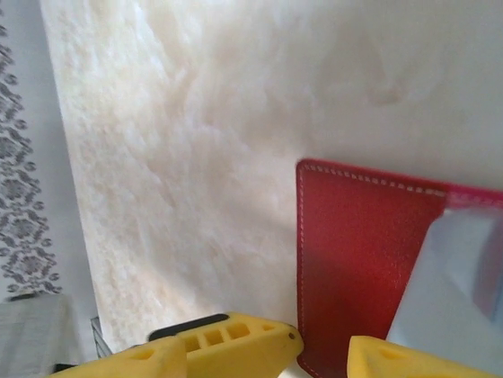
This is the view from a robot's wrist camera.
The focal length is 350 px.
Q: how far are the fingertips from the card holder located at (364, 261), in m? 0.056 m
